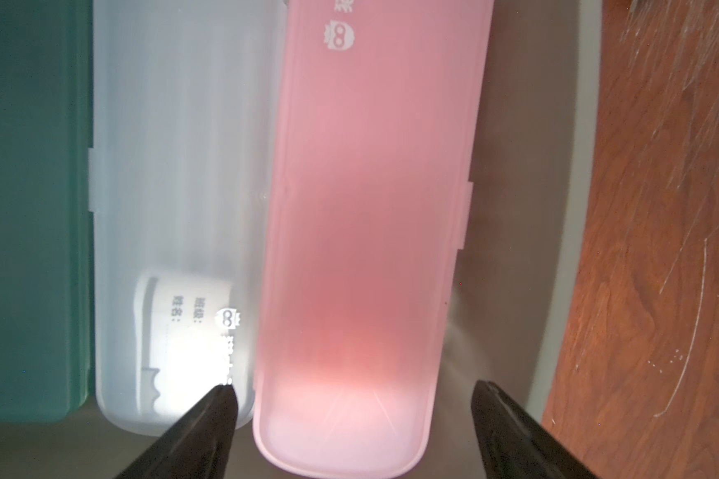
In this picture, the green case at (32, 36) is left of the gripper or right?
left

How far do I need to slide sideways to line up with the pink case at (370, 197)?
right 0.003 meters

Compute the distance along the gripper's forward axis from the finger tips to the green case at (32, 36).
about 0.065 meters

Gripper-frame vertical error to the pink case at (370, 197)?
up 0.056 meters

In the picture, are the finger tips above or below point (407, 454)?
above

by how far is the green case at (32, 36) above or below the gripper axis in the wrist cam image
up 0.107 meters

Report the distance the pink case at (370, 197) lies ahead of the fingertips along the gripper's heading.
about 0.038 meters

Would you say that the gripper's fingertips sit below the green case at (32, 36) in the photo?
yes

